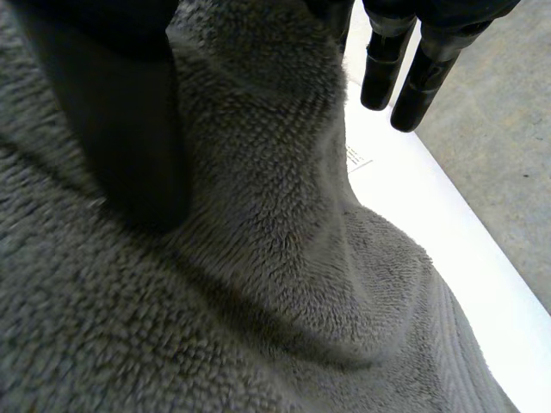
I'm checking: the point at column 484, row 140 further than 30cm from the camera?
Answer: yes
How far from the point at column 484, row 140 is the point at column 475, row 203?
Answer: 12.6cm
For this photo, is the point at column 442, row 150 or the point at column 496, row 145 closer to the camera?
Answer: the point at column 496, row 145
